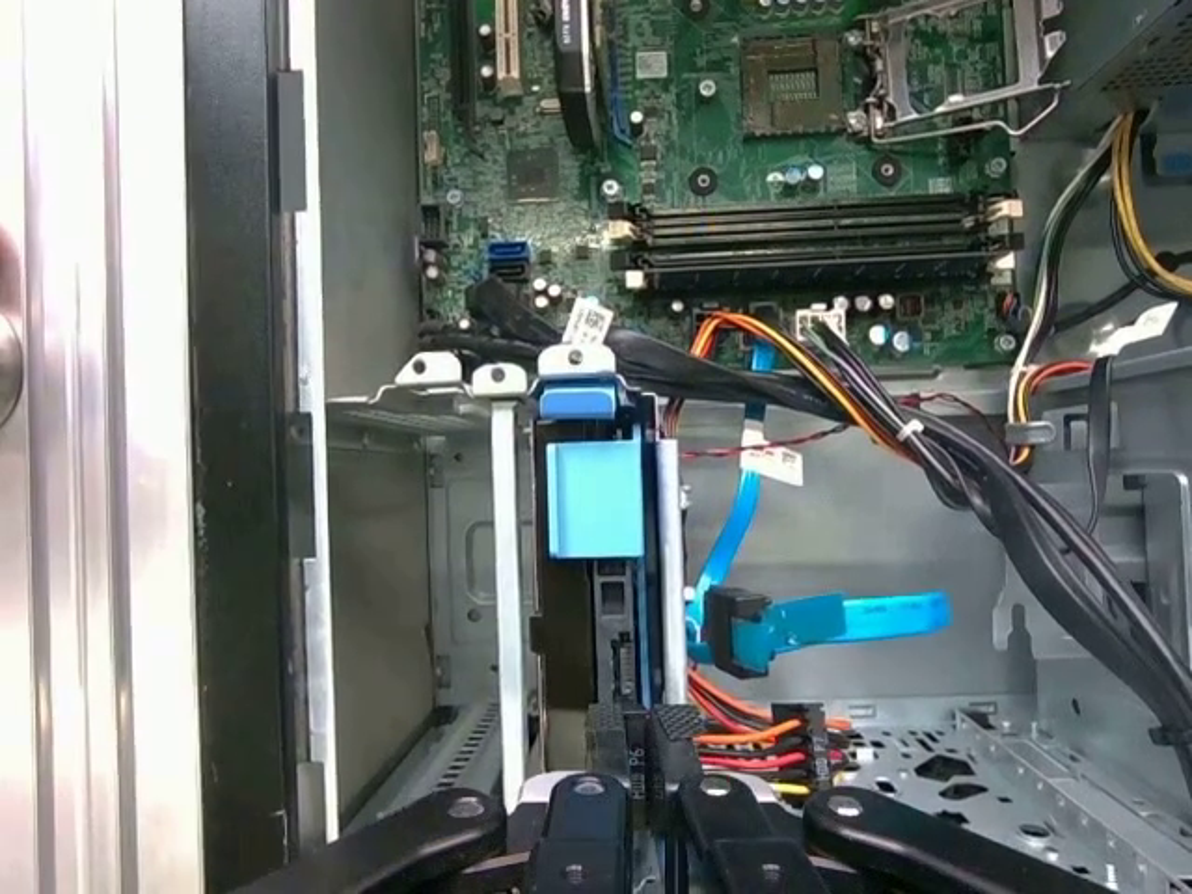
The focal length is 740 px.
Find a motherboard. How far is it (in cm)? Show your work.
Location: (673, 159)
Edges: (421, 184), (1012, 184)
Apparent size = 1012 - 421 = 591 px
Physical size ≈ 24.3 cm
Depth = focal length * physical size / apparent size = 740 * 24.3 / 591 = 30.4 cm
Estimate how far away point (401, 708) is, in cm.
26.7
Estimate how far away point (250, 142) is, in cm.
15.6
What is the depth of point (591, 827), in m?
0.101
